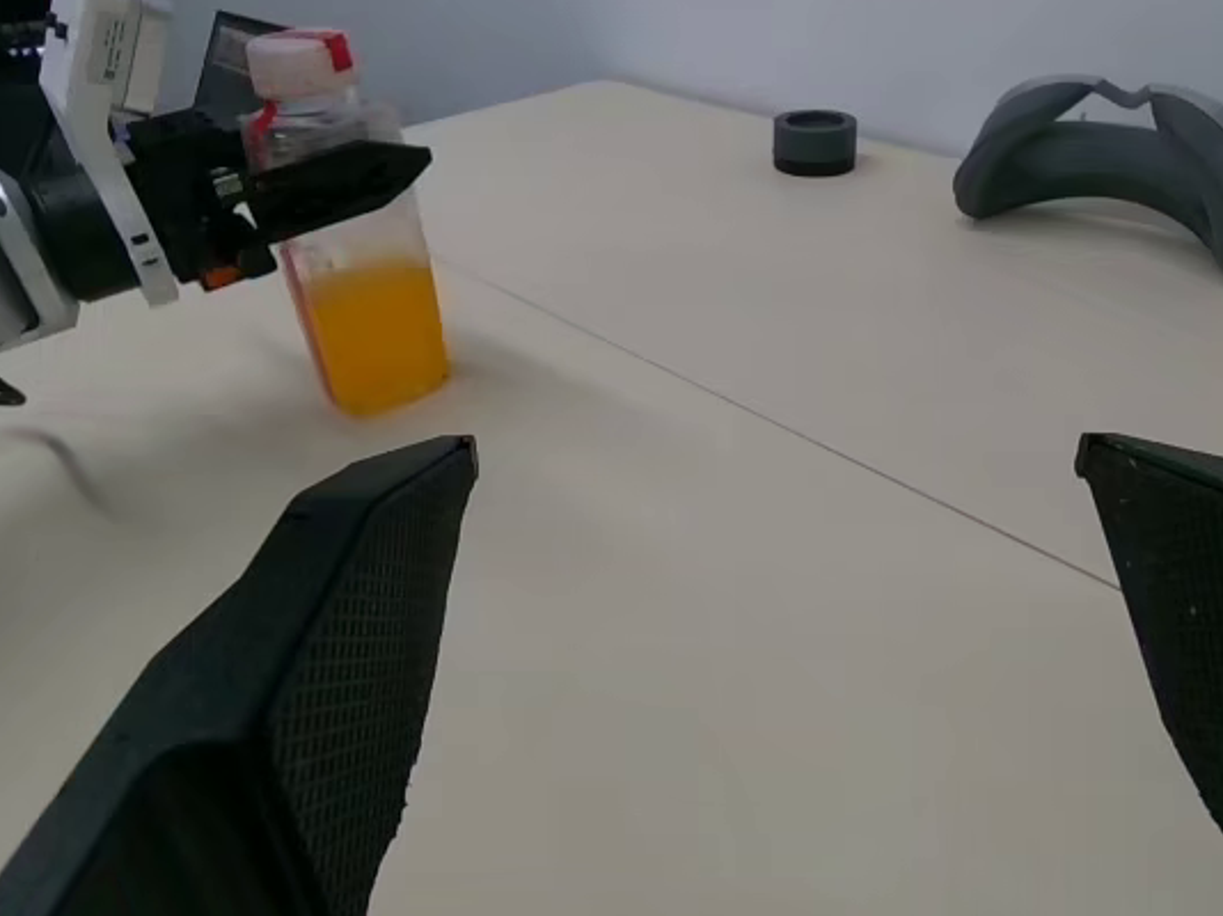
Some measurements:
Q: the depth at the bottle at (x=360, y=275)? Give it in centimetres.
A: 37.5 cm
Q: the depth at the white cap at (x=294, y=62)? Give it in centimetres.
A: 32.7 cm
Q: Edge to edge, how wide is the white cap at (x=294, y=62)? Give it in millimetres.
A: 36 mm
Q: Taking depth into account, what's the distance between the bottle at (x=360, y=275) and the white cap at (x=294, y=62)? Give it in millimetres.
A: 87 mm
